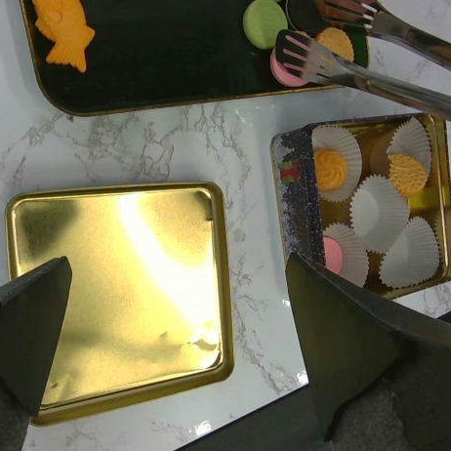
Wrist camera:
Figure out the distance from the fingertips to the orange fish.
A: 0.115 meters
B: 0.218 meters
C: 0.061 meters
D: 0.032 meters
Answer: B: 0.218 meters
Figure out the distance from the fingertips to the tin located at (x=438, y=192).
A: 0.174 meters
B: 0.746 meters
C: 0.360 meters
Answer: C: 0.360 meters
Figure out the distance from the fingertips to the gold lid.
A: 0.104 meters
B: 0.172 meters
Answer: B: 0.172 meters
